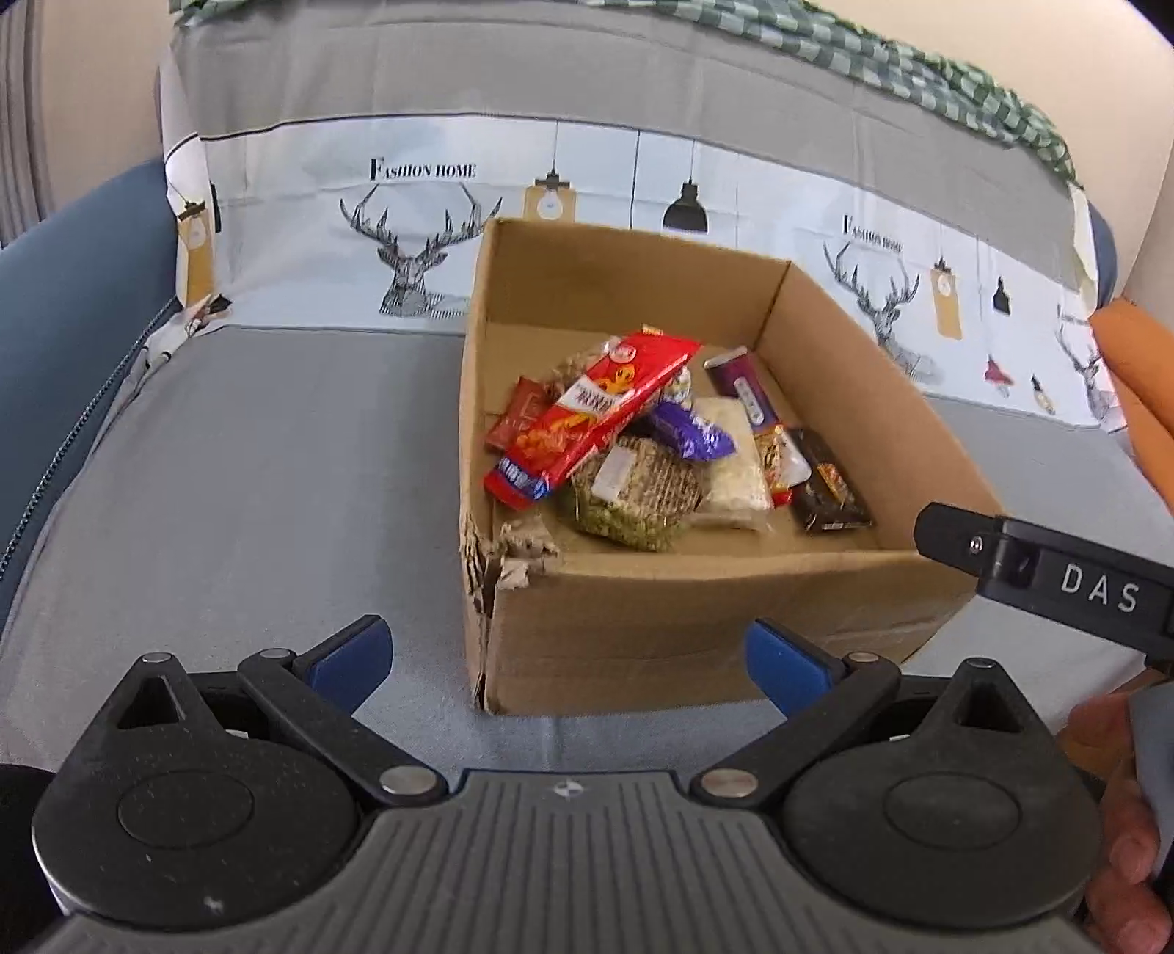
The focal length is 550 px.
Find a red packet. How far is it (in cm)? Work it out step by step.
Pixel: (609, 395)
Endpoints: (499, 499), (671, 337)
Span in pixels = sqrt((671 - 499)**2 + (499 - 337)**2) = 236 px
Actual span ~ 14.1 cm
Distance = focal length * actual span / span in pixels = 550 * 14.1 / 236 = 32.9 cm
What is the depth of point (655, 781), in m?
0.061
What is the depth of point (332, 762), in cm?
6.2
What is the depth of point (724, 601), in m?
0.193
